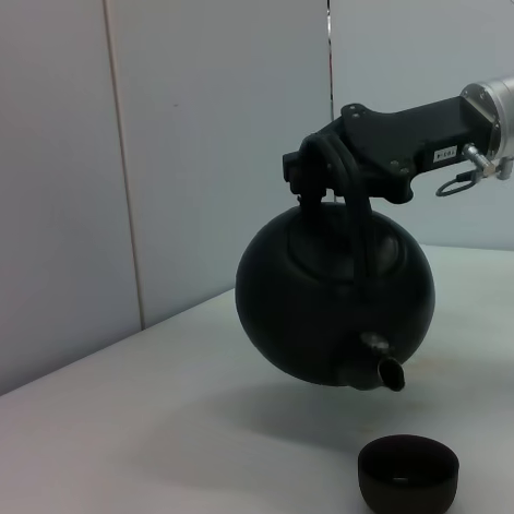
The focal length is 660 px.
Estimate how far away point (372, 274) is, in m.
0.380
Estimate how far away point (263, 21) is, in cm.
76.9
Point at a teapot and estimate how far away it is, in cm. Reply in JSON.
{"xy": [331, 293], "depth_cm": 38.1}
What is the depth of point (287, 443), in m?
0.422
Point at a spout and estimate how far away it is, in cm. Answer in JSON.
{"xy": [383, 368], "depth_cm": 36.6}
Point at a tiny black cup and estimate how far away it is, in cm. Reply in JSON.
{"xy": [409, 474], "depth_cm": 36.6}
